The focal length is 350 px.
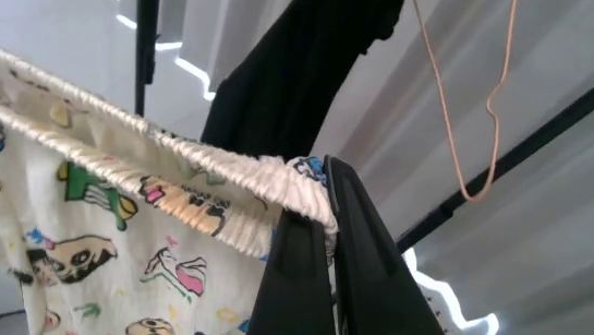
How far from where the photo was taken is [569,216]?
2.925 ft

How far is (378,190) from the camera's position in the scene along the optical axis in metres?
1.223

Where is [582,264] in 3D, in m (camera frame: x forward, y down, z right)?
(0.925, 0.256, 0.753)

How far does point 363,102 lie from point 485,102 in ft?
1.126

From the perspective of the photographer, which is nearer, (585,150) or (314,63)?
(314,63)

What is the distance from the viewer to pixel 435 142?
102.1cm

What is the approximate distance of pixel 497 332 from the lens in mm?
1209

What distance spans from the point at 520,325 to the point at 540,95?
78.0cm

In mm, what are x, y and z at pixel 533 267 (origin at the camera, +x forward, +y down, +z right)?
(1014, 290, 684)

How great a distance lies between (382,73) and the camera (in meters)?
1.024

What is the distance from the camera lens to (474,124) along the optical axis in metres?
0.930

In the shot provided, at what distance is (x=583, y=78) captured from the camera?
2.442ft

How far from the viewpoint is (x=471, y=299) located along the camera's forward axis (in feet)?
3.947

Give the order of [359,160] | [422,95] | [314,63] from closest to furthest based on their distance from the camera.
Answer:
[314,63], [422,95], [359,160]

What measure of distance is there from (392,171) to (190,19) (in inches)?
37.68

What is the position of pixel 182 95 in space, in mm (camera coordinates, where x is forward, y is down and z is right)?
(1468, -298, -474)

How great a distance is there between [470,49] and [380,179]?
0.488m

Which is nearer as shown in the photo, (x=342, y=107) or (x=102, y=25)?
(x=342, y=107)

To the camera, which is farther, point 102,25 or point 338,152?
point 102,25

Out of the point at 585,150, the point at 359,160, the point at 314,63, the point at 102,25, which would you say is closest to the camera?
the point at 314,63

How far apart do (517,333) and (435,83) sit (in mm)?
894

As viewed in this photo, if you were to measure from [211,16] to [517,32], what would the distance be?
970 millimetres

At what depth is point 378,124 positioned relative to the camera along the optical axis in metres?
1.108
